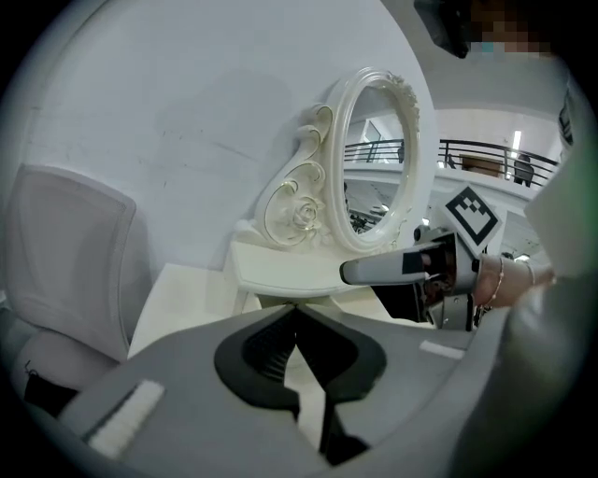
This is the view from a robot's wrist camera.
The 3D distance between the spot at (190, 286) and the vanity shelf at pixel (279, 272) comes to 17.0 cm.
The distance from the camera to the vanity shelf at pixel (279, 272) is 21.4 cm.
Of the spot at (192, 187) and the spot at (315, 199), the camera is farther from the spot at (315, 199).
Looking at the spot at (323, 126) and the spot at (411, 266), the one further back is the spot at (323, 126).
